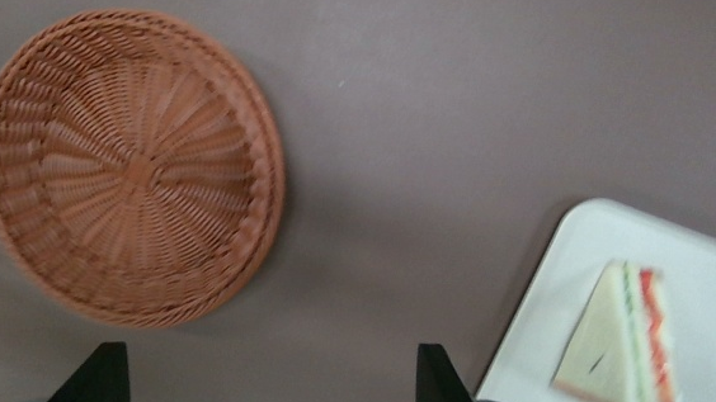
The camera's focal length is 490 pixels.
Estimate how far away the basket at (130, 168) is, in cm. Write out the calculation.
Real size ≈ 28.7 cm
Edge pixels: (131, 13), (131, 325)
Size in the image = 325 - 13 = 312 px
Distance = focal length · real size / size in the image = 490 · 28.7 / 312 = 45.1 cm
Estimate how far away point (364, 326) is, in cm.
50.8
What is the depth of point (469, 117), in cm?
46.4
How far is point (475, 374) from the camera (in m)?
0.51
